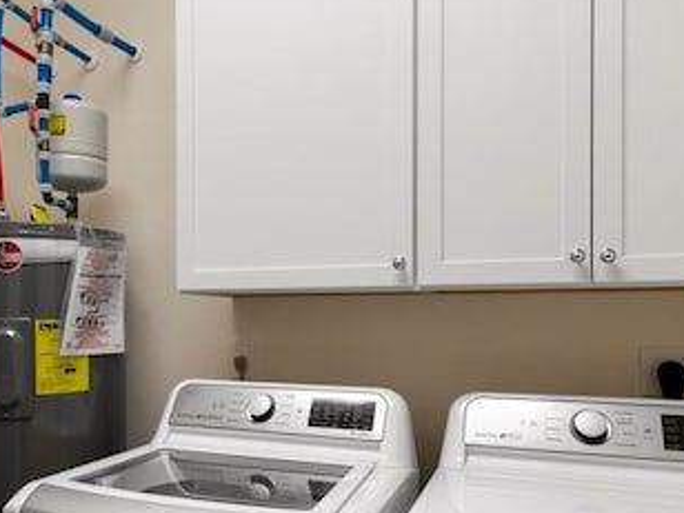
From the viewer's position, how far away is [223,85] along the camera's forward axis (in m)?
1.64

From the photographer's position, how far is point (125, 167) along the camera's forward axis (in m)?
2.11

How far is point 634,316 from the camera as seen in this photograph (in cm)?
168

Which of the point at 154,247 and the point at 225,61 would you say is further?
the point at 154,247

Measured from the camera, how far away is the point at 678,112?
4.48ft

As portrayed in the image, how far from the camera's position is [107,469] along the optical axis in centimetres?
132

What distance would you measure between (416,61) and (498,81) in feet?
0.59

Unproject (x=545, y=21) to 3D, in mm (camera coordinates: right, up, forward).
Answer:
(397, 469, 1444)

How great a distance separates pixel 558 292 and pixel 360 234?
0.56 metres

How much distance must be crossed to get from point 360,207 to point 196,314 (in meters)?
0.74

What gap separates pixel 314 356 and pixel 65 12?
4.26 ft

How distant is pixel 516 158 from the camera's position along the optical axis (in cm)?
144

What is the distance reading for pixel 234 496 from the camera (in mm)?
1339

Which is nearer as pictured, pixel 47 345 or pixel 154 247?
pixel 47 345

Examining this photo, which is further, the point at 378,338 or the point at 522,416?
the point at 378,338

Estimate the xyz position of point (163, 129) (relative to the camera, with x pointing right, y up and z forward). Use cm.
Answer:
(-58, 40, 208)

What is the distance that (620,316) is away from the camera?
1690 millimetres

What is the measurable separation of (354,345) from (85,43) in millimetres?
1348

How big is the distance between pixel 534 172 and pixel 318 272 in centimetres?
50

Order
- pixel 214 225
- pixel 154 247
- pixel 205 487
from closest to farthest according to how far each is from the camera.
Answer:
pixel 205 487 → pixel 214 225 → pixel 154 247

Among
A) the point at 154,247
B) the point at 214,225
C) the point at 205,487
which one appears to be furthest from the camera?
the point at 154,247

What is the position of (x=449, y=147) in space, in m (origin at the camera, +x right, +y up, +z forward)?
(0.22, 0.23, 1.48)

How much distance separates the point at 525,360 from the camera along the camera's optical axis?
1732 mm
